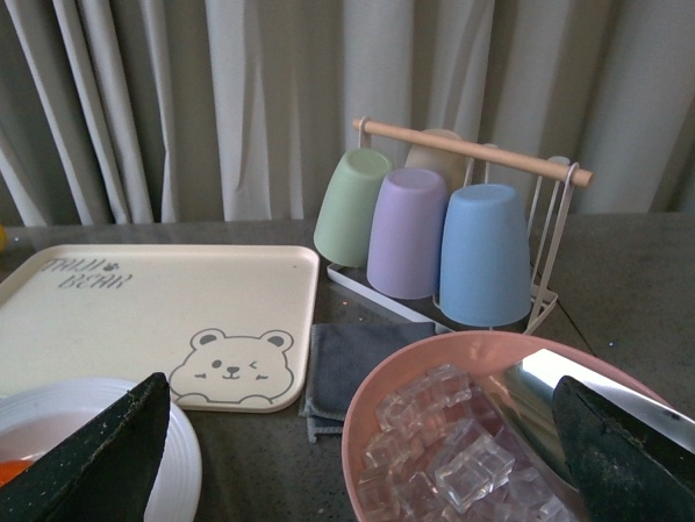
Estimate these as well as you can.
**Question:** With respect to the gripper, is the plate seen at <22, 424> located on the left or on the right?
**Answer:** left

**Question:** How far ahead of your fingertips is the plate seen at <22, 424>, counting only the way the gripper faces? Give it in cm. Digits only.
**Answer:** 17.5

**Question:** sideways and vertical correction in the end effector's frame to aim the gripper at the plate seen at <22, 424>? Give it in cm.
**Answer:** 24.1 to the left; 20.1 down

